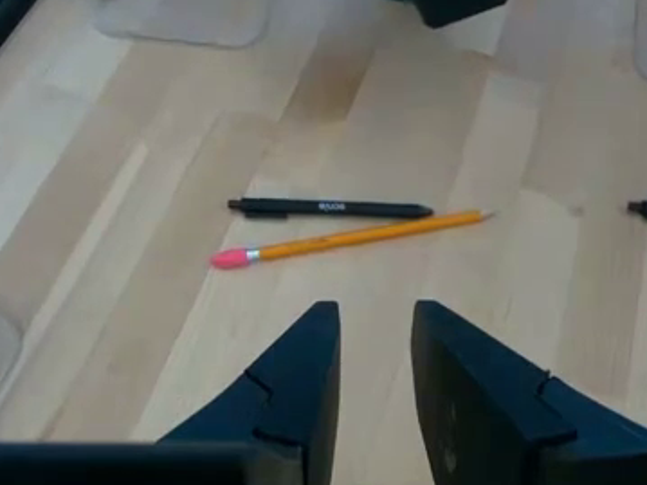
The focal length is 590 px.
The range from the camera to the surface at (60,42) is 0.48 m.
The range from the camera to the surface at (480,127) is 0.45 m.
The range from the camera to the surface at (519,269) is 0.40 m.
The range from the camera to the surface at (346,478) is 0.35 m.
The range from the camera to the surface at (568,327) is 0.39 m.
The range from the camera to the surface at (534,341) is 0.38 m.
